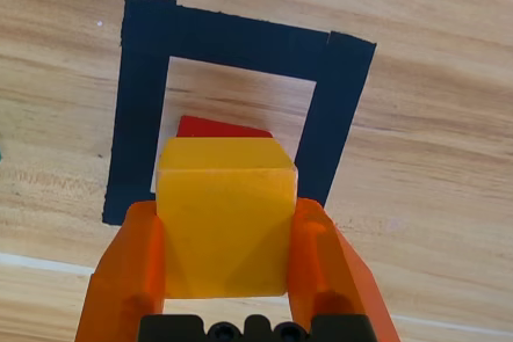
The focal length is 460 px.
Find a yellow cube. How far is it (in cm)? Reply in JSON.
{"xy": [224, 189], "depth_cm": 12.6}
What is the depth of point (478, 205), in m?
0.21
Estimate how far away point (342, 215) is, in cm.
21.6
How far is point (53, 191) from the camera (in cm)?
21.3
